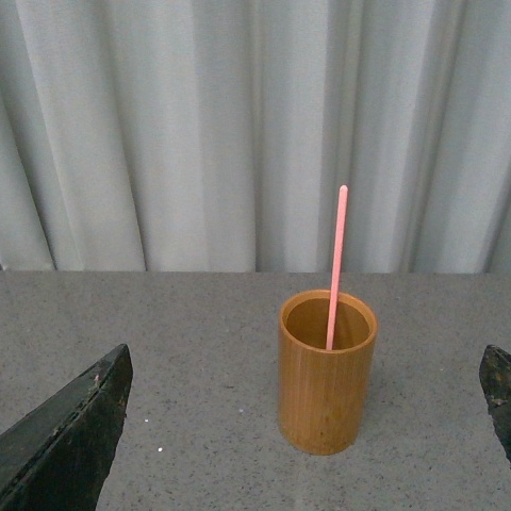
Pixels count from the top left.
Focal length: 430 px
the salmon-pink chopstick near (344, 188) fingertip range: 30 cm
